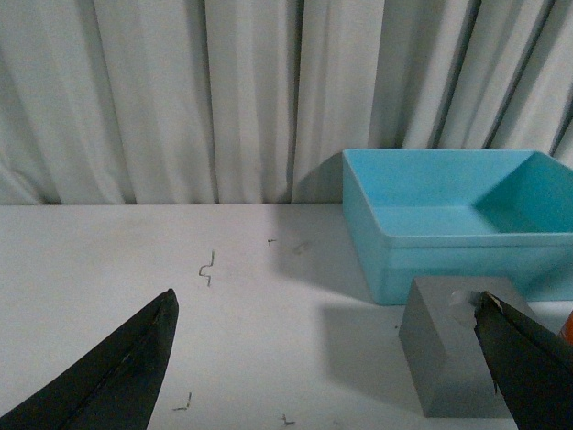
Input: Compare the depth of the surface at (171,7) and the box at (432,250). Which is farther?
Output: The surface at (171,7), by depth.
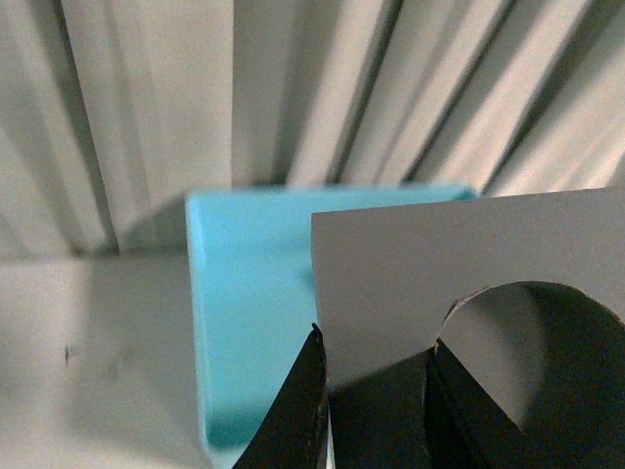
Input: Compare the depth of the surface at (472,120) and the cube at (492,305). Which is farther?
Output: The surface at (472,120), by depth.
